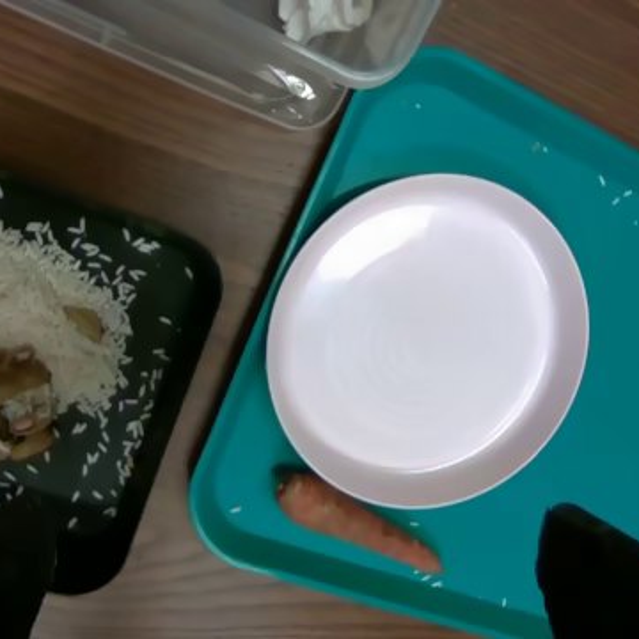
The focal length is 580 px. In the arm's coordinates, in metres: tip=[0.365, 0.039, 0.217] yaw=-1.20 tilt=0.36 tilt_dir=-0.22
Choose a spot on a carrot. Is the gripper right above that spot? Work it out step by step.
Carrot: pixel (318, 506)
Spot straight below the gripper: (213, 320)
Gap right in the image ~ 0.053 m
Gap up in the image ~ -0.101 m
Image right, in the arm's axes = (cos(yaw), sin(yaw)) = (cos(-1.20), sin(-1.20)) = (0.362, -0.932)
Image up, in the arm's axes = (-sin(yaw), cos(yaw)) = (0.932, 0.362)
Move = gap right * image right + gap up * image up = 0.053 * (0.362, -0.932) + (-0.101) * (0.932, 0.362) = (-0.075, -0.086) m
Goal = tip + move = (0.365, 0.039) + (-0.075, -0.086) = (0.290, -0.047) m
Length of the move = sqrt((-0.075)**2 + (-0.086)**2) = 0.114 m
Lined up (within 0.02 m)? 0.114 >= 0.02, so no
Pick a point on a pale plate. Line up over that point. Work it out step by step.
Pale plate: pixel (428, 345)
Spot straight below the gripper: (213, 320)
Gap right in the image ~ 0.122 m
Gap up in the image ~ -0.018 m
Image right, in the arm's axes = (cos(yaw), sin(yaw)) = (cos(-1.20), sin(-1.20)) = (0.362, -0.932)
Image up, in the arm's axes = (-sin(yaw), cos(yaw)) = (0.932, 0.362)
Move = gap right * image right + gap up * image up = 0.122 * (0.362, -0.932) + (-0.018) * (0.932, 0.362) = (0.027, -0.120) m
Goal = tip + move = (0.365, 0.039) + (0.027, -0.120) = (0.392, -0.081) m
Length of the move = sqrt(0.027**2 + (-0.120)**2) = 0.123 m
Lined up before moving (within 0.02 m)? 0.123 >= 0.02, so no
